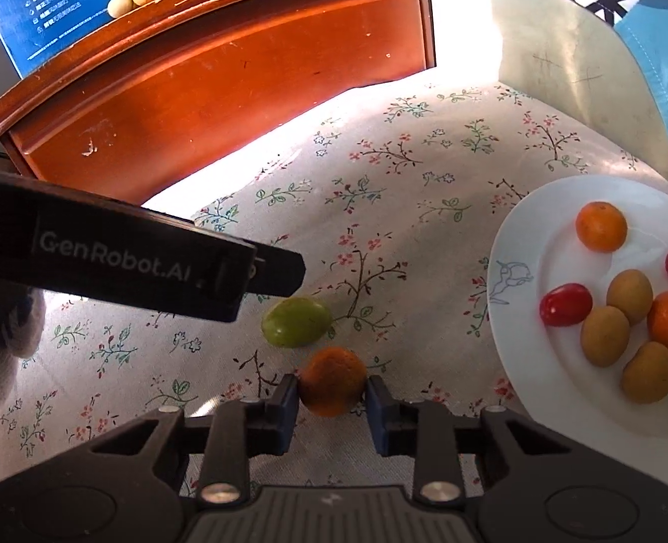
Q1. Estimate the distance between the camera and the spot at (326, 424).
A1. 16.4 cm

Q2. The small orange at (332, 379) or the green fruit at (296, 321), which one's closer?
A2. The small orange

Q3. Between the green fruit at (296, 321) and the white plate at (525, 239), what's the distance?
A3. 13.5 cm

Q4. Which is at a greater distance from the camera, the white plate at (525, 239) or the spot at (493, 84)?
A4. The spot at (493, 84)

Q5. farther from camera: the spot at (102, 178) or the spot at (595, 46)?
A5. The spot at (102, 178)

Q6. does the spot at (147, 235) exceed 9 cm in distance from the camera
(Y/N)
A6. N

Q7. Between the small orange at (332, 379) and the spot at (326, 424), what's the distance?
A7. 4.9 cm

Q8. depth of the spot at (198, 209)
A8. 29.2 cm

